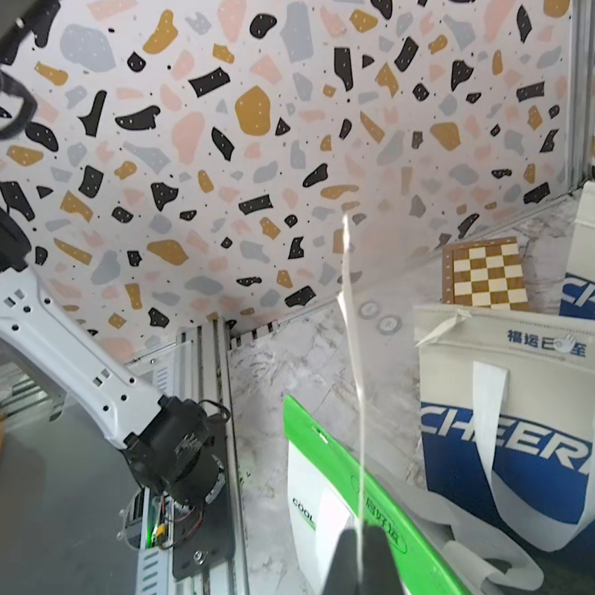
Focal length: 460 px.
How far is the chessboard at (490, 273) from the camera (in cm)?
68.4
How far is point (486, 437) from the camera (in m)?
0.358
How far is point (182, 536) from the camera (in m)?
0.545
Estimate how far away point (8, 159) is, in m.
0.628
